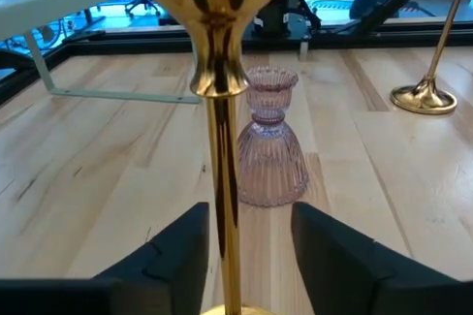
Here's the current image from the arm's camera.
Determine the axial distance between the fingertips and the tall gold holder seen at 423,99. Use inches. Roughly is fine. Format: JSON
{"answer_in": 10}
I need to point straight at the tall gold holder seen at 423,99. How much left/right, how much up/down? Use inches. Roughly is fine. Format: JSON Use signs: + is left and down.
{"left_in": -8, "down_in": 0}
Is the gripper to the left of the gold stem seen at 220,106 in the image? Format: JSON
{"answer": false}
